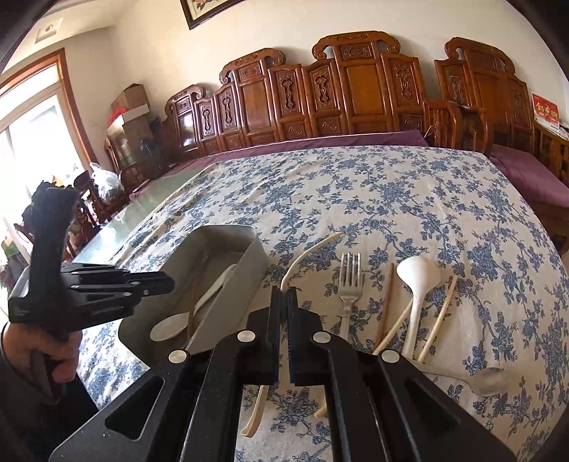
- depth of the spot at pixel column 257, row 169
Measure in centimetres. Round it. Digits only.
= 62
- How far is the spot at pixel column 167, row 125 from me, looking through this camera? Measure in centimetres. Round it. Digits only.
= 164
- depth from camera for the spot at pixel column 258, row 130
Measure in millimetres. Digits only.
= 1342
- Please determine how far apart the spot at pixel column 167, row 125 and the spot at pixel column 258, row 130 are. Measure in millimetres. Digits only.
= 1020
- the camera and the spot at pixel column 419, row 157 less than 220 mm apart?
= no
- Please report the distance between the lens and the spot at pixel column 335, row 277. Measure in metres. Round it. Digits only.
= 0.25
